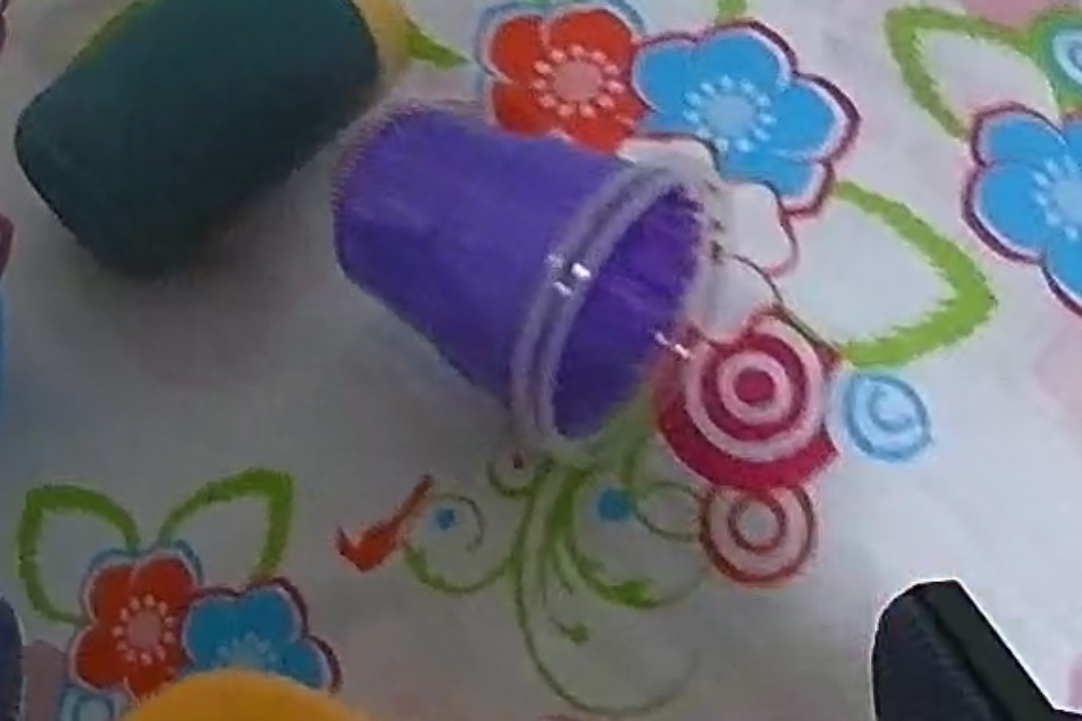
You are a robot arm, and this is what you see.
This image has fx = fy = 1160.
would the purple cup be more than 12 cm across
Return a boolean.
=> False
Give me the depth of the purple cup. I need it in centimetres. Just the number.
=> 24.7
